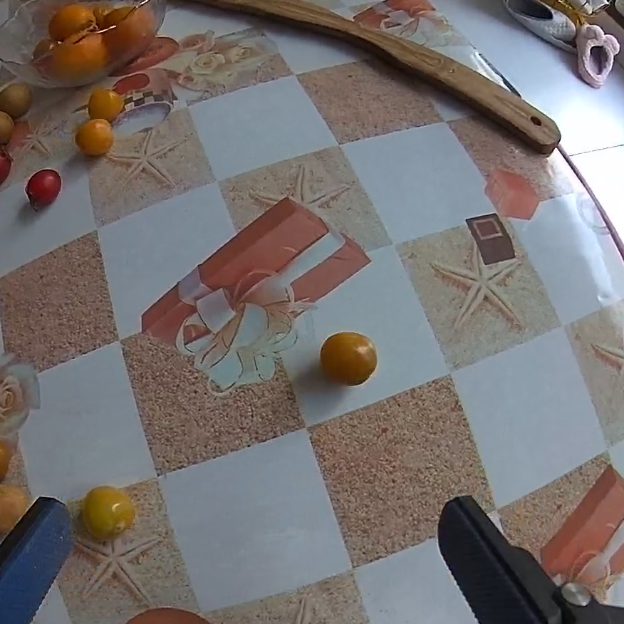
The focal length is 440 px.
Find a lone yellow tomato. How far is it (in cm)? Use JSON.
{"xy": [348, 358], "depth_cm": 16.6}
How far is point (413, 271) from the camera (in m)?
0.184
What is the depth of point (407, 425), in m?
0.172
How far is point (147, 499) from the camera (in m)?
0.179
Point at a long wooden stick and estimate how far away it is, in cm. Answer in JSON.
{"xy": [388, 49], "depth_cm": 19.8}
